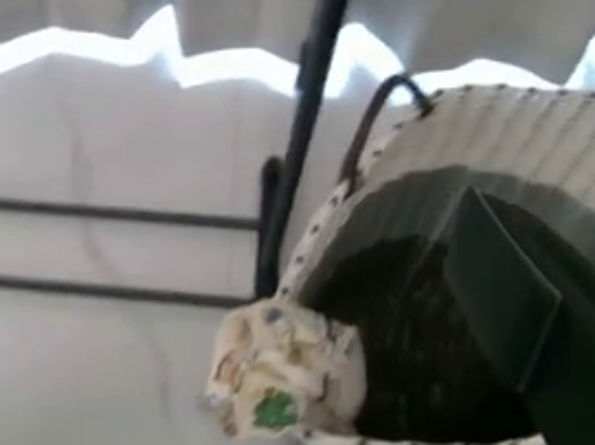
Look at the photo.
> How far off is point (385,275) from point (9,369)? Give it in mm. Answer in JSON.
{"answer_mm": 583}
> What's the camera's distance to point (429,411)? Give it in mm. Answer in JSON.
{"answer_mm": 1108}
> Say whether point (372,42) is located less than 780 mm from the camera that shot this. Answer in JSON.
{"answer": false}
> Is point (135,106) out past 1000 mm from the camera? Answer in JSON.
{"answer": true}
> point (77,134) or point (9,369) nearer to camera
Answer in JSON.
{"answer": "point (9,369)"}
